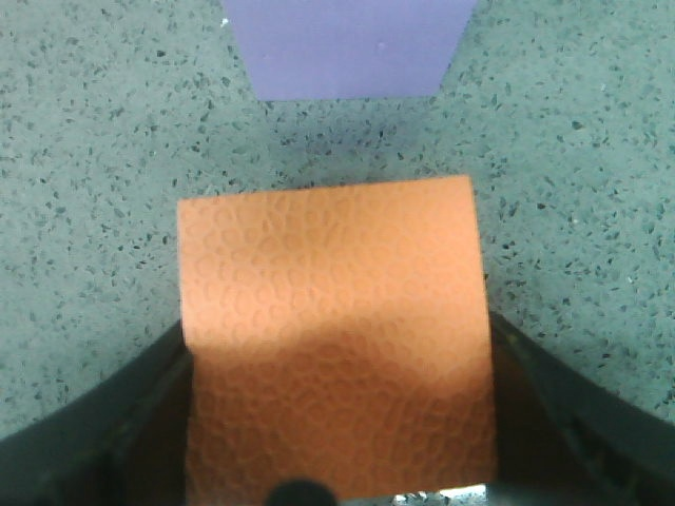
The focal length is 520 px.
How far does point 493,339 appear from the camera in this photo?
0.10 m

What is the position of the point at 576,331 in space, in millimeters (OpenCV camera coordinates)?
(72, 31, 158)

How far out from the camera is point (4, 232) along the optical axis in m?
0.16

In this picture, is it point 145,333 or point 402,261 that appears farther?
point 145,333

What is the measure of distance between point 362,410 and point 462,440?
0.02 m

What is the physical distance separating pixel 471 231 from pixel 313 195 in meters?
0.03

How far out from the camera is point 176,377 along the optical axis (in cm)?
8.8

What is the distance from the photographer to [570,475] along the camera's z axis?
0.247 ft

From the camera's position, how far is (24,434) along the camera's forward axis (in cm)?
7.0

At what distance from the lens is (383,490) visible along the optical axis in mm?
96

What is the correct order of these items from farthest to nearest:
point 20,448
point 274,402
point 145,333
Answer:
point 145,333 > point 274,402 > point 20,448

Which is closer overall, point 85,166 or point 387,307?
point 387,307

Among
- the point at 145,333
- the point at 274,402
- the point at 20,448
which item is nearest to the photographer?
the point at 20,448

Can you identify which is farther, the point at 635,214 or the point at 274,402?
the point at 635,214

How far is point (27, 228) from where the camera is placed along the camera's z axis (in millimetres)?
164

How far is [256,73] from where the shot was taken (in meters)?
0.15

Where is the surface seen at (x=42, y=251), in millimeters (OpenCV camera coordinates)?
(-92, 7, 163)

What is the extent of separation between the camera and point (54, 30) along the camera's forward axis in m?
0.18

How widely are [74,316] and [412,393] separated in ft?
0.37

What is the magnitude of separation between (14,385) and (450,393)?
0.434ft

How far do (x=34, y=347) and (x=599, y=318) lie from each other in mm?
171

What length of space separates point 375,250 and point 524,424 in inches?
1.57

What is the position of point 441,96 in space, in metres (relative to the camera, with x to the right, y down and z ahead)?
(0.034, -0.044, 0.171)
